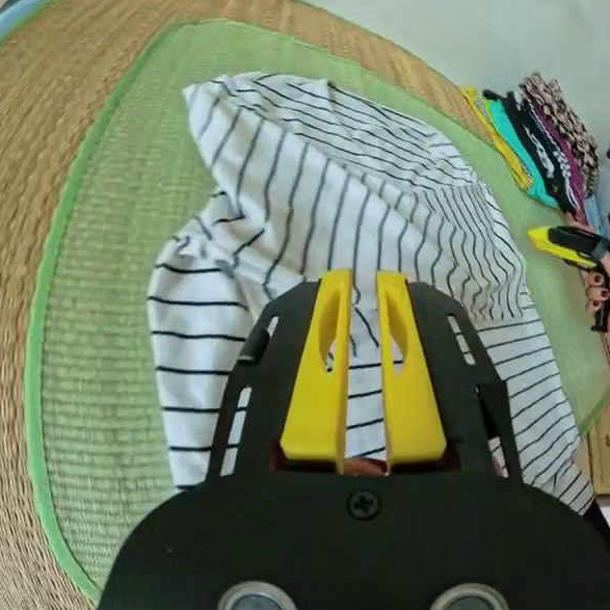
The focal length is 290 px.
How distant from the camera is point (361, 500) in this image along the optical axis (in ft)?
0.17

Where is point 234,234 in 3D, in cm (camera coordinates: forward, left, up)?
(23.4, 5.9, 5.6)

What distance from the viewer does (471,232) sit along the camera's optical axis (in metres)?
0.39

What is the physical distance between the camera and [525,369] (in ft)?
1.12

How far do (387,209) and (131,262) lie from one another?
26.2 cm

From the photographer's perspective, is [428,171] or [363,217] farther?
[428,171]

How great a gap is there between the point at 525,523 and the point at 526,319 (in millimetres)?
463

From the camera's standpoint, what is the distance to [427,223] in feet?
1.15

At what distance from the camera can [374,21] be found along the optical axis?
0.52m

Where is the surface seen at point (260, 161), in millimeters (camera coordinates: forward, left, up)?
(269, 49, 139)

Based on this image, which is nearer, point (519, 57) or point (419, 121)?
point (419, 121)

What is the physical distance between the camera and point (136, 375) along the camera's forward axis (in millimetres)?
179

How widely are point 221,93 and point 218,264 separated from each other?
21.6 cm

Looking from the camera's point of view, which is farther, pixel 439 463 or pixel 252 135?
pixel 252 135

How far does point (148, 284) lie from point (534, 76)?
0.97 m

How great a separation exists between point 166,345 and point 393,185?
1.037 feet

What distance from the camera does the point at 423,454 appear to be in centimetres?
6.0

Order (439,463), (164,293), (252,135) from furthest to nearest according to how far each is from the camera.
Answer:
(252,135), (164,293), (439,463)

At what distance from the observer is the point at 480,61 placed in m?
0.59

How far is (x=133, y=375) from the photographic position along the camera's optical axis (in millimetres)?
178

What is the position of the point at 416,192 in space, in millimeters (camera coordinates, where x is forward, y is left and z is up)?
(361, -149, 154)

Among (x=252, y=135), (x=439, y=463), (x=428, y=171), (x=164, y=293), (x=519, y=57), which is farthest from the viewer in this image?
(x=519, y=57)

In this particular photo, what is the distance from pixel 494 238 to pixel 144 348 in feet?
1.67
